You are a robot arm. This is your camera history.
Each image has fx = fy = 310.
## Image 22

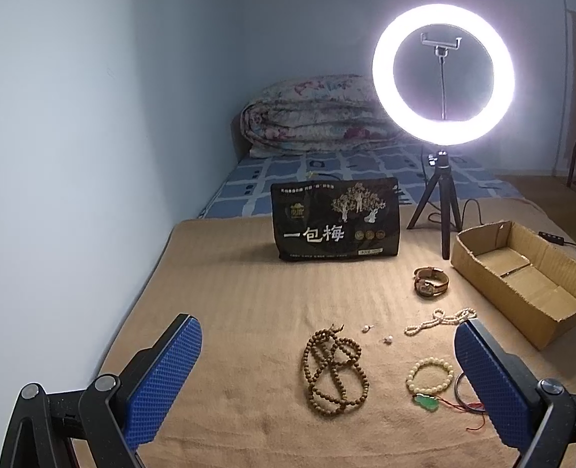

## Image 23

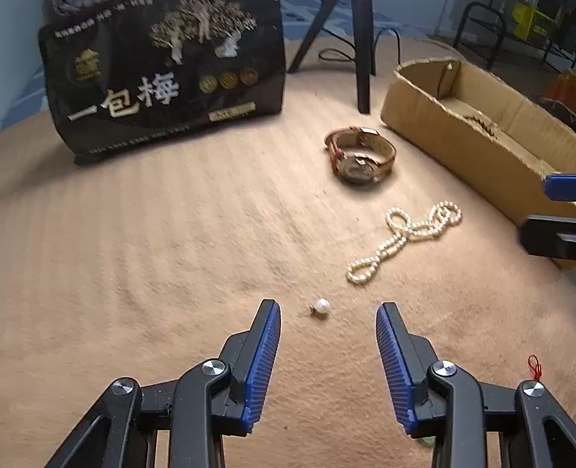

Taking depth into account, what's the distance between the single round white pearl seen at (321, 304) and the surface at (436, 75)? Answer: 321 millimetres.
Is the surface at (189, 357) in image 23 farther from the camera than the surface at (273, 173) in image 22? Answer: No.
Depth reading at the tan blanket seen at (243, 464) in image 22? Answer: 264 millimetres.
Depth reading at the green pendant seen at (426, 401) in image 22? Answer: 298 millimetres.
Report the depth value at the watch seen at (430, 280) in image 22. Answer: 487 millimetres.
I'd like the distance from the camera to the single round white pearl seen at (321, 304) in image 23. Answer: 181 millimetres.
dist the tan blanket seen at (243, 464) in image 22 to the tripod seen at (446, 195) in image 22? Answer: 550 millimetres.
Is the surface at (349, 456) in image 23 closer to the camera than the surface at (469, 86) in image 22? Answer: Yes.
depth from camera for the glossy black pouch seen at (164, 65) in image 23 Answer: 235 millimetres.
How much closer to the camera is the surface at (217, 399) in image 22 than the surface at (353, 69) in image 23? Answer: 54 millimetres.
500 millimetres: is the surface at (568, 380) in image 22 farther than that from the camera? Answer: No.
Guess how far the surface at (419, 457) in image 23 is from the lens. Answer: 127 millimetres.
